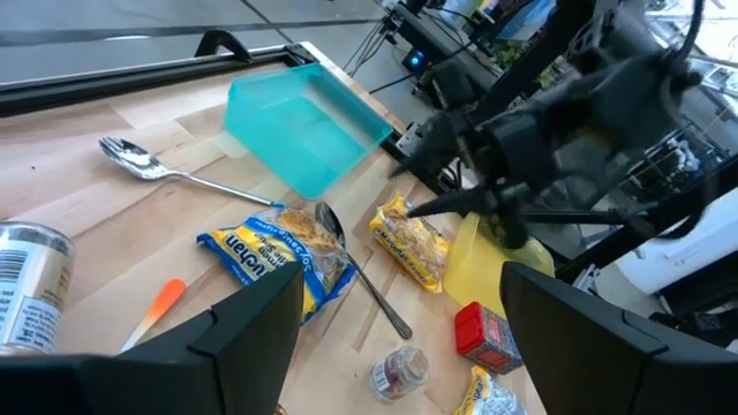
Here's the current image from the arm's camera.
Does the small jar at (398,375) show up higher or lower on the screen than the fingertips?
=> Lower.
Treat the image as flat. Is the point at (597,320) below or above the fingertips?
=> Below.
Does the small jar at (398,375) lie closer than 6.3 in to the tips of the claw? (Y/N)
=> N.
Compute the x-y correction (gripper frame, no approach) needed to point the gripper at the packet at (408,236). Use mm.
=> 40 mm right / 161 mm down.
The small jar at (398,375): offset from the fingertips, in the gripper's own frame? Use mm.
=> 14 mm right / 217 mm down / 189 mm forward.
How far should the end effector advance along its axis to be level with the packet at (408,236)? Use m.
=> About 0.393 m.
